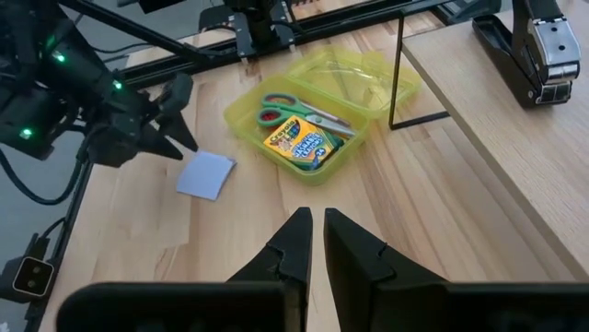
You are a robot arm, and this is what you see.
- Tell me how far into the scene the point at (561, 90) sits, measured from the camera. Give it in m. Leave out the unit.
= 0.235
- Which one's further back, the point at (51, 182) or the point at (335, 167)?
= point at (51, 182)
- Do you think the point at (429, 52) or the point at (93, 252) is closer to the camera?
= point at (429, 52)
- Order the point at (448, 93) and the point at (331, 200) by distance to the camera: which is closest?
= point at (448, 93)
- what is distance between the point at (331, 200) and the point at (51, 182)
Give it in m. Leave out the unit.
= 0.538
